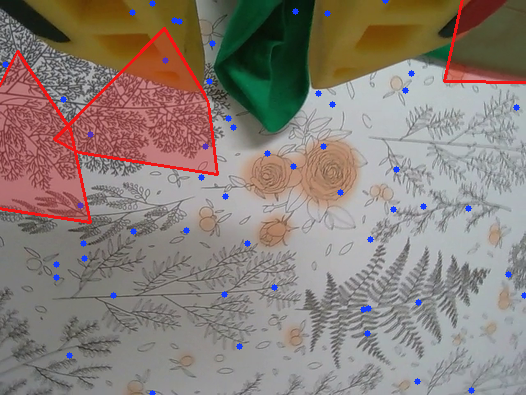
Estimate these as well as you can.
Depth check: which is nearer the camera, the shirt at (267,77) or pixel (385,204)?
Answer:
The shirt at (267,77).
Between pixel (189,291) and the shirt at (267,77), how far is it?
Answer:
14.5 cm.
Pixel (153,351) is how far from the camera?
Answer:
21.4 cm.
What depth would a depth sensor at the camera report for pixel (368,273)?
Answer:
23.8 cm.
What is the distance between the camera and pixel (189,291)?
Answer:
21.4 cm.
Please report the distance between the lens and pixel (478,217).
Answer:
25.0 cm.
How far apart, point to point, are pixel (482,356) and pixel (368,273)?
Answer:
13.9 cm.
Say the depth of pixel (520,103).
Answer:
24.3 cm.
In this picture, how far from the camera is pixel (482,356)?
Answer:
27.0 cm.
